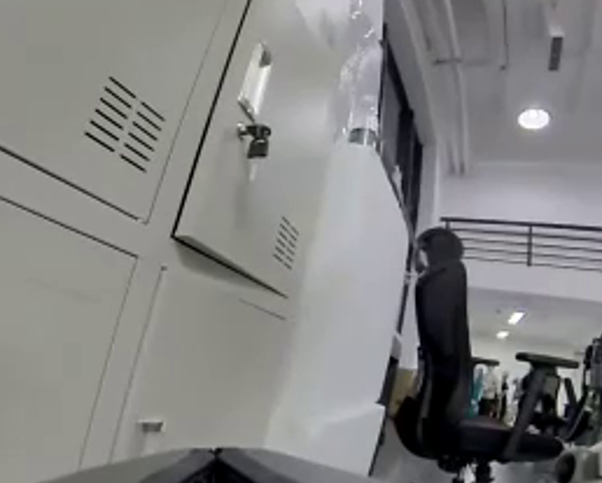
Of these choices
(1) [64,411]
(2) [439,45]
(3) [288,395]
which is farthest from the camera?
(2) [439,45]

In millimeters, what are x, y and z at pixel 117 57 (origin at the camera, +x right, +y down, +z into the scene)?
(-147, -161, 254)

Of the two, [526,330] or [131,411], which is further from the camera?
[526,330]

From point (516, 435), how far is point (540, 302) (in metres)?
5.212

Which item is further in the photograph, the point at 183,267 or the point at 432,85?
the point at 432,85

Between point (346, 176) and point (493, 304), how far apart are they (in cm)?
597.4

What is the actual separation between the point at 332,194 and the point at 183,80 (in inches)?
14.67

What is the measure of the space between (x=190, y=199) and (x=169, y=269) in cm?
7.2

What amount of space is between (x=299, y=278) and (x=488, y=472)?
1.279 m

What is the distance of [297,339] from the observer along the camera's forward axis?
1.829ft

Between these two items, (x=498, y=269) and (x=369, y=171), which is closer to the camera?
(x=369, y=171)

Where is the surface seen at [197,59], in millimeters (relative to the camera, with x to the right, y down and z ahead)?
(-101, -195, 339)

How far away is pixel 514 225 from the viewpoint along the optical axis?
18.444ft

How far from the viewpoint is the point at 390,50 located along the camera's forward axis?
4.470 metres

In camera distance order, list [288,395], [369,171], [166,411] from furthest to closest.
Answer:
1. [369,171]
2. [288,395]
3. [166,411]

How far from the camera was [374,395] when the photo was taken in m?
0.879

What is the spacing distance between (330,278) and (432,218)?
537.2 cm

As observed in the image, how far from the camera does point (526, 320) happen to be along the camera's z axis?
536.4cm

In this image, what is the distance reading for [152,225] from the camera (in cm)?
29.6

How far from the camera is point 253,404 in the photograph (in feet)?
1.505

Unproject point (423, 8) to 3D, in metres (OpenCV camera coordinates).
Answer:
(1.661, -2.937, 4.141)

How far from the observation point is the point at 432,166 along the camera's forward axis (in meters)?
5.825

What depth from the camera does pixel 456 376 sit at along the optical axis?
118.6 cm
